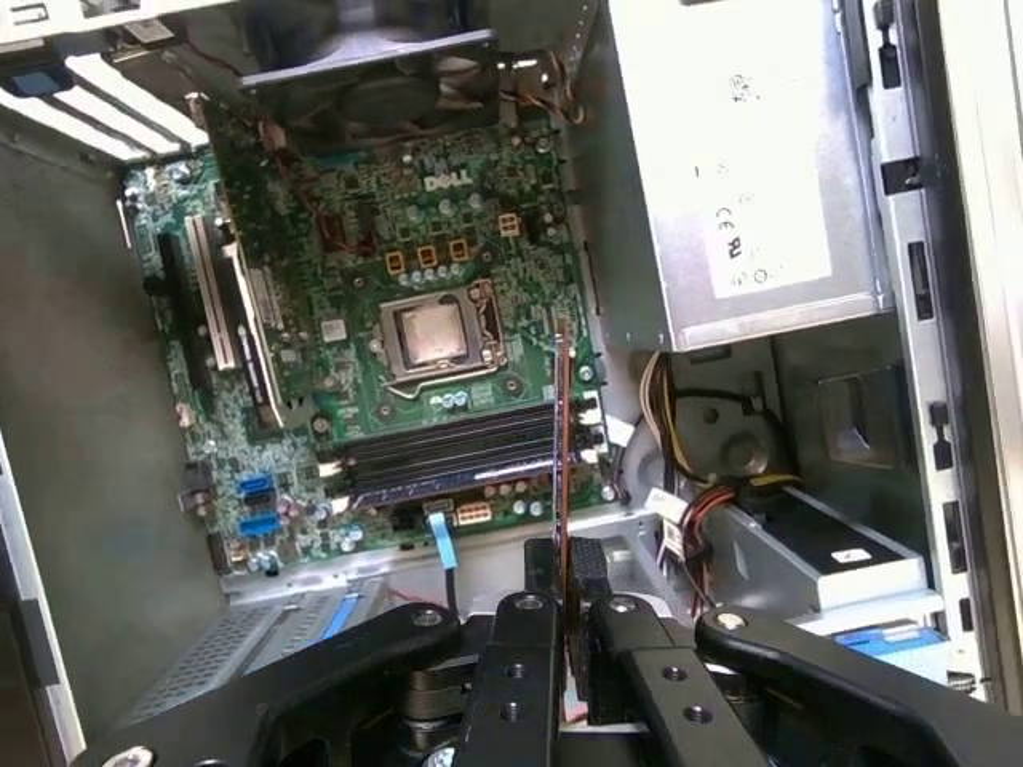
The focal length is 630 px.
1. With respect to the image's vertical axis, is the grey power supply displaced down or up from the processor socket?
up
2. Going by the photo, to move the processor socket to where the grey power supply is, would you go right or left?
right
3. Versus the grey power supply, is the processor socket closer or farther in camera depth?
farther
